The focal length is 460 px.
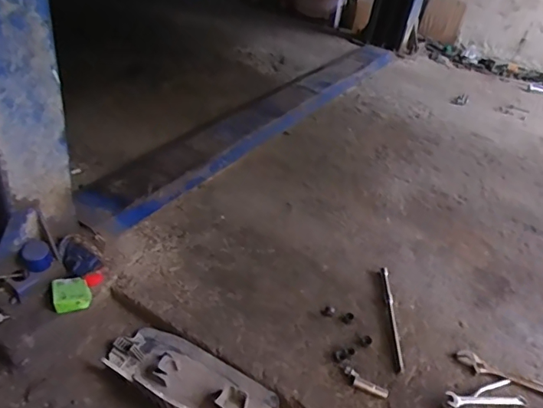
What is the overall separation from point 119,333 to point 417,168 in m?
1.481

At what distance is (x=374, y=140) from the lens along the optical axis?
90.28 inches

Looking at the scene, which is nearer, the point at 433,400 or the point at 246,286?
the point at 433,400

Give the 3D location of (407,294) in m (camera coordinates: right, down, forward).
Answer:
(0.408, 0.274, 1.418)

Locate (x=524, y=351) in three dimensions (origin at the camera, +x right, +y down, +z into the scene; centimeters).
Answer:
(69.1, 40.4, 130.3)

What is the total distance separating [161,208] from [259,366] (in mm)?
699

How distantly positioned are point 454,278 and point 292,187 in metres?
0.663

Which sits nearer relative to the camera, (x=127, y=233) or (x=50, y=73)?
(x=50, y=73)

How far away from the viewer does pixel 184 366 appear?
111.5 cm

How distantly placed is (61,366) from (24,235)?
339 millimetres

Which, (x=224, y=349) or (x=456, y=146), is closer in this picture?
(x=224, y=349)

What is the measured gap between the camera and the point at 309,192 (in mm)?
1809

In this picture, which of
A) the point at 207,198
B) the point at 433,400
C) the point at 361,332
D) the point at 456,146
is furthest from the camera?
the point at 456,146

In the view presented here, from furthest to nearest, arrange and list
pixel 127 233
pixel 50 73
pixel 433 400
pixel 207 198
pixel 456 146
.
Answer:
pixel 456 146
pixel 207 198
pixel 127 233
pixel 433 400
pixel 50 73

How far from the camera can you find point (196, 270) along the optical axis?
1367mm

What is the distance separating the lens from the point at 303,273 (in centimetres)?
142.2

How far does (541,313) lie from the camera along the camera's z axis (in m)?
1.439

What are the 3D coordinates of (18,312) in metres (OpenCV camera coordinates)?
(-0.620, 0.266, 1.100)

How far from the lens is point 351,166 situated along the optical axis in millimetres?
2046

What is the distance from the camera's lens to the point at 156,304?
1234 mm

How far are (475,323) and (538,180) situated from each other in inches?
44.67

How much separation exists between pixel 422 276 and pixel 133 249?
0.916 m

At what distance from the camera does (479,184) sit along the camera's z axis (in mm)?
2082
